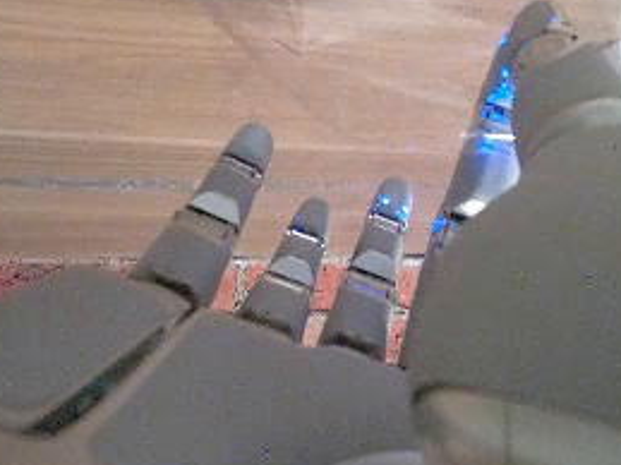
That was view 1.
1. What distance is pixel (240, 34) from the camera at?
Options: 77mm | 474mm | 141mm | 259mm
259mm
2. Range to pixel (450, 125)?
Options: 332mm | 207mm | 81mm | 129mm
332mm
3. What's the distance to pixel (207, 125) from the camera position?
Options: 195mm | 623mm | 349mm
349mm
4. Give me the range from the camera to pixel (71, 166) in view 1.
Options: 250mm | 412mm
412mm
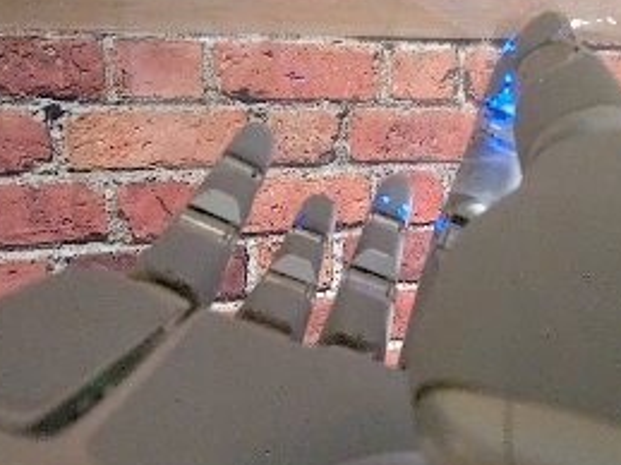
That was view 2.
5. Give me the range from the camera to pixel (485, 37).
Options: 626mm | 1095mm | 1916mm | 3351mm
626mm
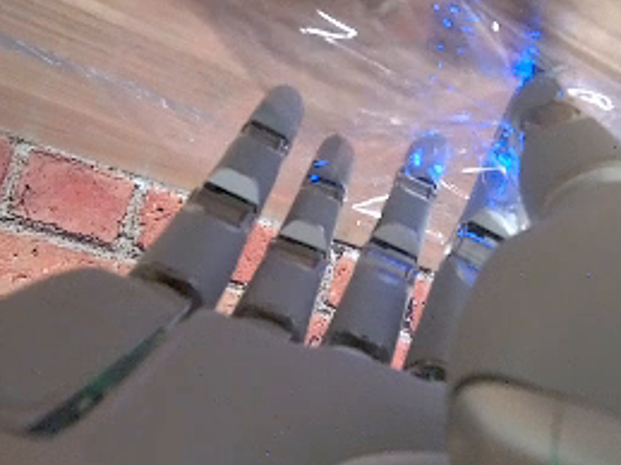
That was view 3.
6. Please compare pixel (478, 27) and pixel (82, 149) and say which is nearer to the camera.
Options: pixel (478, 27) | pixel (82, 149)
pixel (478, 27)
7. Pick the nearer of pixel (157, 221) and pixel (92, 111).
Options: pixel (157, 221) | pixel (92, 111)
pixel (92, 111)
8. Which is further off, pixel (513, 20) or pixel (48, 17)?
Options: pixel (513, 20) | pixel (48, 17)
pixel (48, 17)
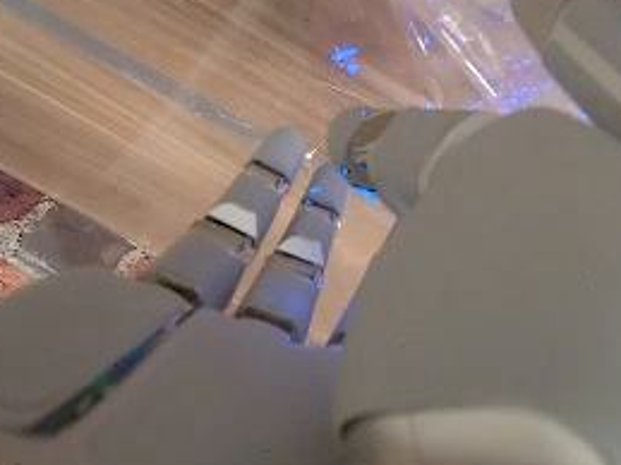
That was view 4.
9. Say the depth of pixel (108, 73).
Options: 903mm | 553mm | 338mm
338mm
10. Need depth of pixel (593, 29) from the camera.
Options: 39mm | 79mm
79mm
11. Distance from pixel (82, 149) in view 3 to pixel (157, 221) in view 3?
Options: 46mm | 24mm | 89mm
89mm
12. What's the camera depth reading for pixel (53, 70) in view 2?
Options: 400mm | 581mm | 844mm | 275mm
581mm
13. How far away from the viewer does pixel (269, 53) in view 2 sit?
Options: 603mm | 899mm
603mm
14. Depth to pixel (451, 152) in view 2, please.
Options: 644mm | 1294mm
644mm
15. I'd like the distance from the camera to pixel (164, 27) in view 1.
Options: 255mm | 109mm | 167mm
255mm
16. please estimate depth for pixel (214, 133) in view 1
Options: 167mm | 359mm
359mm
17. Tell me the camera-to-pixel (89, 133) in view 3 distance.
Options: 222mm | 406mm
406mm
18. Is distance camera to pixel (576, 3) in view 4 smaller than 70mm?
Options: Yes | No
No
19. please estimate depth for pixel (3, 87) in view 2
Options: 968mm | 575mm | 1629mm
575mm
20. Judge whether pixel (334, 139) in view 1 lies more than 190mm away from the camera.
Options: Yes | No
Yes
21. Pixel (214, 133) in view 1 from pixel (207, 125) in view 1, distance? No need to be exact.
11mm.
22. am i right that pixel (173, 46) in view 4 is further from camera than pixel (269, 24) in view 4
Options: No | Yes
Yes
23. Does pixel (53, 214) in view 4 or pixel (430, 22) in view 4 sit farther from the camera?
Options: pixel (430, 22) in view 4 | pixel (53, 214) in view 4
pixel (53, 214) in view 4
